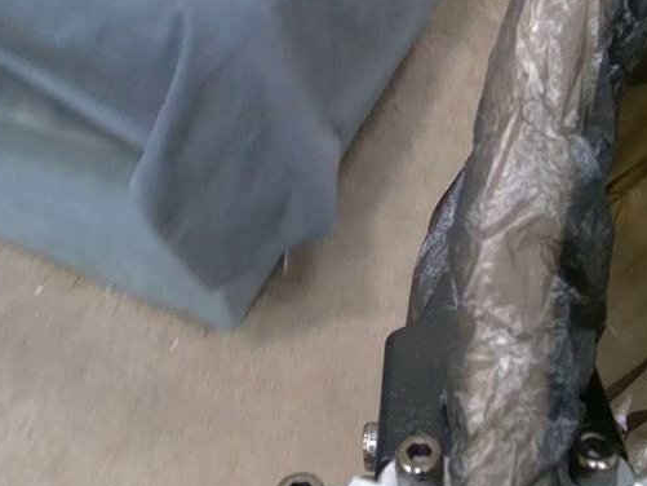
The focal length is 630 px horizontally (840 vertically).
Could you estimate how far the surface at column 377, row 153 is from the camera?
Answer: 83.5 cm
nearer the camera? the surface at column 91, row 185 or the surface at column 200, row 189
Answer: the surface at column 200, row 189
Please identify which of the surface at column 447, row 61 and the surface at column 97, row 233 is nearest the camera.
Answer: the surface at column 97, row 233
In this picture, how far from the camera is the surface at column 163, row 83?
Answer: 48.6 cm
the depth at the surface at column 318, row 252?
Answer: 73.5 cm
